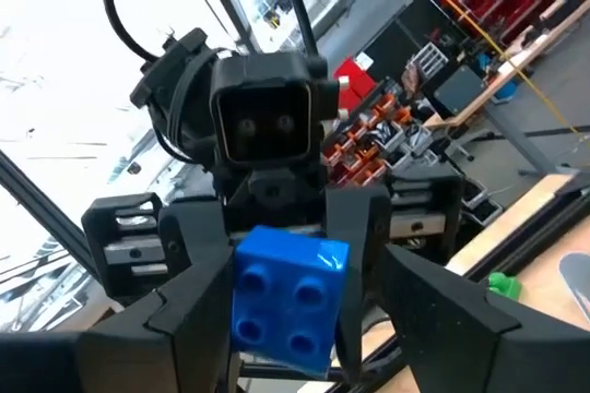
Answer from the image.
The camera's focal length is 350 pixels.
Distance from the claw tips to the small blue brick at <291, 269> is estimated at 0.01 metres.
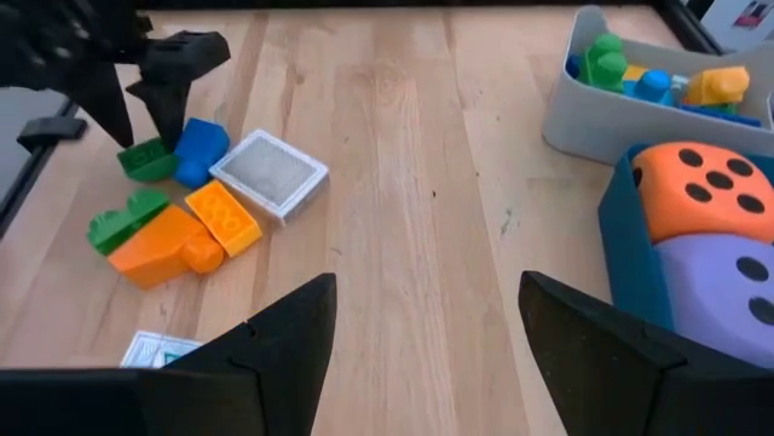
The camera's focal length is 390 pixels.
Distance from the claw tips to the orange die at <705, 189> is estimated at 0.26 metres.
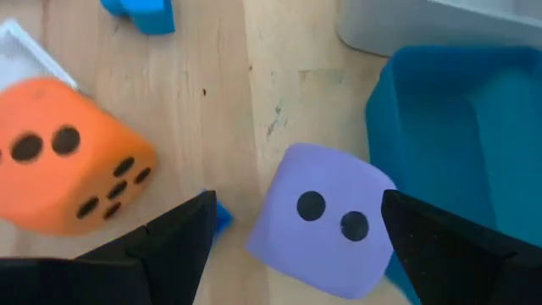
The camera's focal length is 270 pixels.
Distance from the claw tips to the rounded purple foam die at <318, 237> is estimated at 0.05 metres.
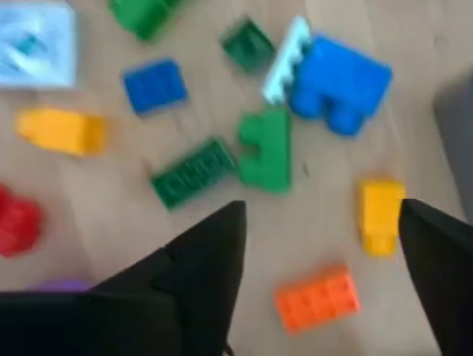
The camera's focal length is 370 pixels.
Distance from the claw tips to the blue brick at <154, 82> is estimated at 0.22 metres.
